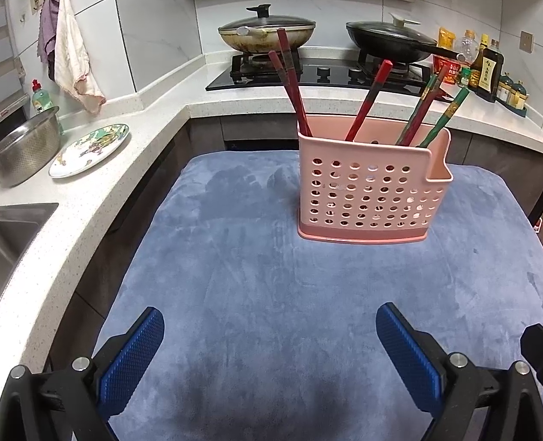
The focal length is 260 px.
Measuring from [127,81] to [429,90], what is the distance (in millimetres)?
680

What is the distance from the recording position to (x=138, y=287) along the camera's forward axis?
0.980ft

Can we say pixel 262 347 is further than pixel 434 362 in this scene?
Yes

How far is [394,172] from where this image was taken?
9.74 inches

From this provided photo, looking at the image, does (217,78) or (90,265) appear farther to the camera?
(217,78)

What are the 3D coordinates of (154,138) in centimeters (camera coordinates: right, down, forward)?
(-23.0, -16.4, 46.7)

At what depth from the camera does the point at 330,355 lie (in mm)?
232

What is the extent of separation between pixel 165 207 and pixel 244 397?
0.31 metres

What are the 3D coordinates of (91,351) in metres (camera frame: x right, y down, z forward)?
(-0.270, 0.195, 0.290)

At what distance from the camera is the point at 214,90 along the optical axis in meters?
0.65

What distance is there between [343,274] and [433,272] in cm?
12.3

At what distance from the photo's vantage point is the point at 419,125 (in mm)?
250

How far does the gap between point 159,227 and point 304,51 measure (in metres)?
0.97

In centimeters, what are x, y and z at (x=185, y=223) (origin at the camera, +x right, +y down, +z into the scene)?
(-12.6, 0.4, 37.2)

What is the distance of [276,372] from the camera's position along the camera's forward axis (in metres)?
0.22

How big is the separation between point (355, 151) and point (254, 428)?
0.907 ft

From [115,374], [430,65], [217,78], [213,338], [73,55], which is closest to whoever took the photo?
[115,374]

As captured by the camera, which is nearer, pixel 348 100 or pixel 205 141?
pixel 348 100

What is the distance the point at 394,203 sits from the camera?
0.910 feet

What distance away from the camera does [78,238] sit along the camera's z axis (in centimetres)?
28.1

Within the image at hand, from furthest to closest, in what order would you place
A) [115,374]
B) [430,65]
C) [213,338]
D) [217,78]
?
[430,65] → [217,78] → [213,338] → [115,374]

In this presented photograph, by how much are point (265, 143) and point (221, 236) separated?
39.9 centimetres

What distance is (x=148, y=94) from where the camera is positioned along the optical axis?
61.4 cm
